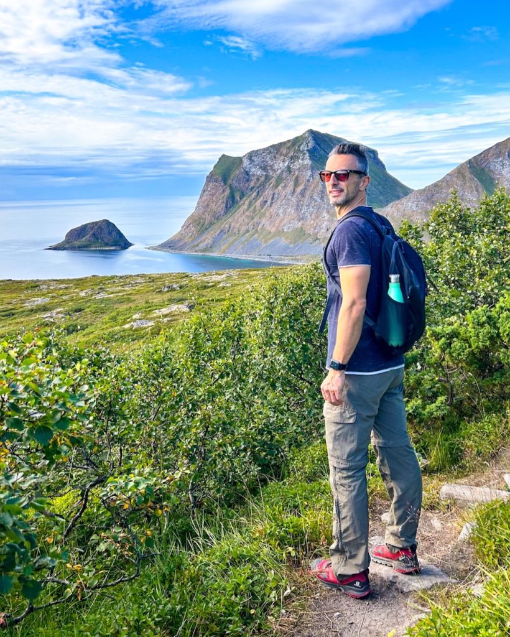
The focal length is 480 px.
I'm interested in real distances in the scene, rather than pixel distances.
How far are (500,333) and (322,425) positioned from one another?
4.10 m

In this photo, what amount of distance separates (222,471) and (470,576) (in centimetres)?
396

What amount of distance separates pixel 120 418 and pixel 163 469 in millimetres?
1871

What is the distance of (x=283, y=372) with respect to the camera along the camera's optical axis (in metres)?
10.0

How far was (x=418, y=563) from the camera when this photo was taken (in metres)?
4.55

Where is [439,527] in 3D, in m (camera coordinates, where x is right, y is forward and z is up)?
(2.02, 5.23, -2.30)

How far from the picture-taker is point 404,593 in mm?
4266

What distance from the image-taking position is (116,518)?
5.01 metres

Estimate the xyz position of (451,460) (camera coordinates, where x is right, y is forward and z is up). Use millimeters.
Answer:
(2729, 6629, -1977)

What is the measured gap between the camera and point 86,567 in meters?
4.46

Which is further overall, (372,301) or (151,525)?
(151,525)

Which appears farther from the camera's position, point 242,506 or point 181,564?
point 242,506

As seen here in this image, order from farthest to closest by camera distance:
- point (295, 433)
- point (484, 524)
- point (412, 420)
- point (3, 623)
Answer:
1. point (295, 433)
2. point (412, 420)
3. point (484, 524)
4. point (3, 623)

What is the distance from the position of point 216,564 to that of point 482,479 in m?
3.50

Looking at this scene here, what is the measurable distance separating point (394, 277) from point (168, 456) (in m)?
4.62

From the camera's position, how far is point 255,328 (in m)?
10.7

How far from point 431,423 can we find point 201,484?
3.71 m

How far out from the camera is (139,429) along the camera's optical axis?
24.7 feet

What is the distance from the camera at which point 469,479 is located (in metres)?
6.09

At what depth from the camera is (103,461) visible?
24.1 ft

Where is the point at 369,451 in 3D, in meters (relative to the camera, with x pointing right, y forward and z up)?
(1.75, 7.29, -2.03)

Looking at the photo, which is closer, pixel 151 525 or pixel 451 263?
pixel 151 525

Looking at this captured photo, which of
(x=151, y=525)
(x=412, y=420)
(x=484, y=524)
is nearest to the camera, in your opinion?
(x=484, y=524)
